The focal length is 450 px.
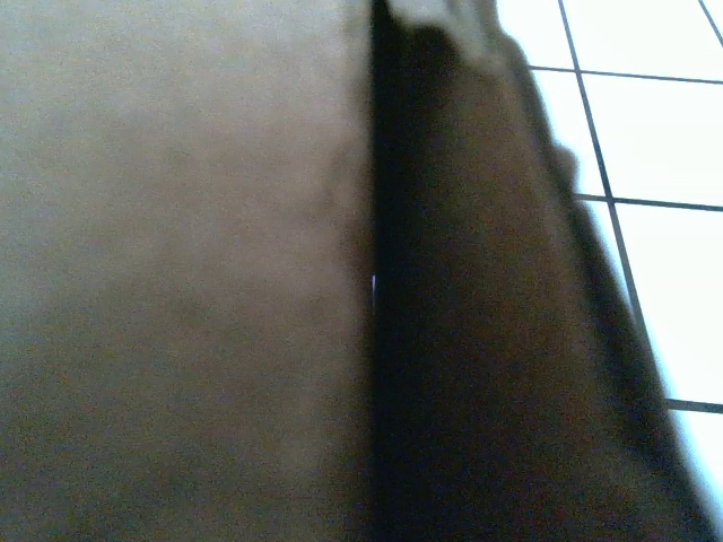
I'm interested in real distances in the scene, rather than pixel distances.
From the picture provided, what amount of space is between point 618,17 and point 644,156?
131 mm

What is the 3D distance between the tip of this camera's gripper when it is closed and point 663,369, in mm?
144

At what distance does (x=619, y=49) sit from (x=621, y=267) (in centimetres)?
16.8

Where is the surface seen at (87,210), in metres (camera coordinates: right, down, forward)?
(-0.130, -0.031, 0.210)

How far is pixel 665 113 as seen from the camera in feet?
0.82

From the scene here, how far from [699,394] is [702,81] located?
20.3 centimetres

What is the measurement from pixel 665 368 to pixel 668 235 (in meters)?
0.07

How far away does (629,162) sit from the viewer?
0.23m

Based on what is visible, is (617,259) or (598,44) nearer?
(617,259)

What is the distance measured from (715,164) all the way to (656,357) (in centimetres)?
12.6

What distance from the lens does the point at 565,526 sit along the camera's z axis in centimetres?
5.5

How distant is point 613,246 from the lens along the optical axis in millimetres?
204

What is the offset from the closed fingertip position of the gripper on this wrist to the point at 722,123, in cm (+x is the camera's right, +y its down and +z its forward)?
(20.1, -12.0, 15.5)

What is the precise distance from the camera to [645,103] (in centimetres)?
25.5

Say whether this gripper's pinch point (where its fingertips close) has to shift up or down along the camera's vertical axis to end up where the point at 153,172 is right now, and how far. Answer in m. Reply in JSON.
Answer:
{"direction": "up", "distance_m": 0.086}

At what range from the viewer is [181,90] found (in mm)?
254

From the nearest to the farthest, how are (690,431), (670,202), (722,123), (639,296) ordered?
(690,431) < (639,296) < (670,202) < (722,123)

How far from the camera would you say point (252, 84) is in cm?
26.0

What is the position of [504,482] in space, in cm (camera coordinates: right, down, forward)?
(2.1, 3.0, 6.4)

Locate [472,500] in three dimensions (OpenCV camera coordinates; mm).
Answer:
(15, 31, 60)

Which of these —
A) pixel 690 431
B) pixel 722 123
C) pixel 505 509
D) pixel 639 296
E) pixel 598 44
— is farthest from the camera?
pixel 598 44

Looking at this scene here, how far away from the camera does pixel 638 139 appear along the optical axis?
0.24 m

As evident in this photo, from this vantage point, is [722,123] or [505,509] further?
[722,123]

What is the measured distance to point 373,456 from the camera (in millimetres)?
72

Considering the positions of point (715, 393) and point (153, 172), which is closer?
point (715, 393)

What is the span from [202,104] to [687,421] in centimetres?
27.3

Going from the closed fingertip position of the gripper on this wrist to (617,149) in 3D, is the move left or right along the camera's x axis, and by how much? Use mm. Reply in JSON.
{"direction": "right", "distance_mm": 135}
